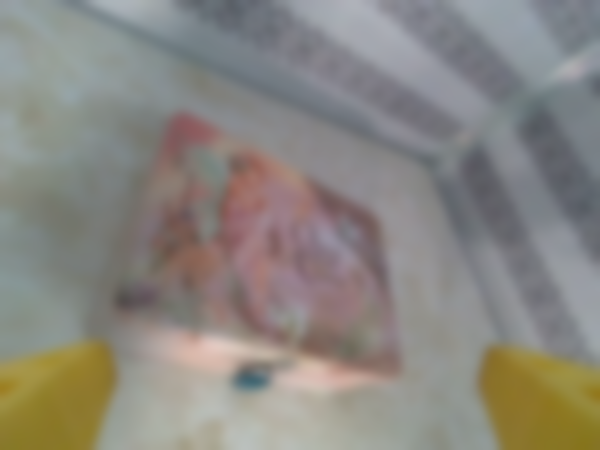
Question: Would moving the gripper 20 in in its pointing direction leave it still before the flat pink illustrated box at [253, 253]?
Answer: No.

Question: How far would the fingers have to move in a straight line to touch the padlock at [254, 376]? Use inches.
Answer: 8.0

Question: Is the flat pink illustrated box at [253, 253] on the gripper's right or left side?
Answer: left

